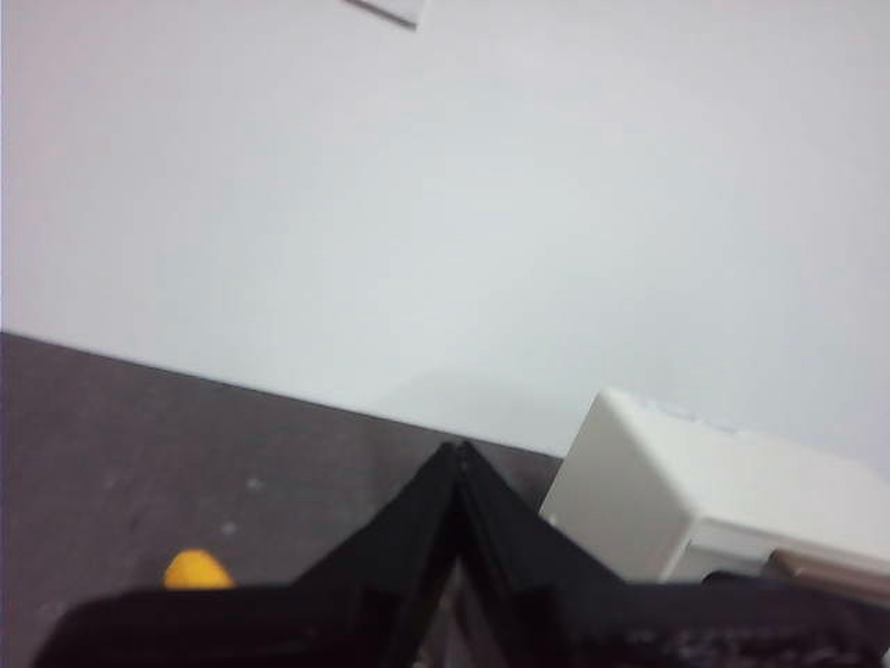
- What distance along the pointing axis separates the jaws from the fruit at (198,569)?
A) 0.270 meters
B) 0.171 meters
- A
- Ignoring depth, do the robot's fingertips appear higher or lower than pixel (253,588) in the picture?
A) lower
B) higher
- B
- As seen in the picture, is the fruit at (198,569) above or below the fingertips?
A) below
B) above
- A
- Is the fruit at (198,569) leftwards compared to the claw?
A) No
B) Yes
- B
